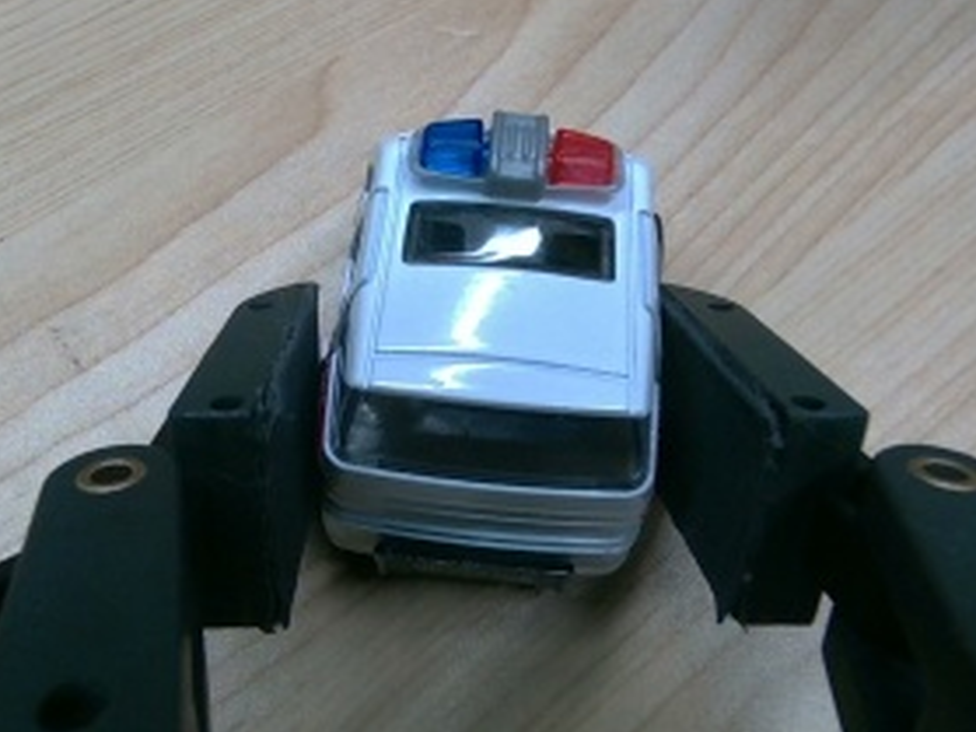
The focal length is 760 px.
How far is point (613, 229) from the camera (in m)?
0.091
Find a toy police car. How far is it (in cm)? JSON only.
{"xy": [491, 387], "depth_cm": 7.9}
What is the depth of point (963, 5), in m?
0.150
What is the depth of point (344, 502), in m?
0.083
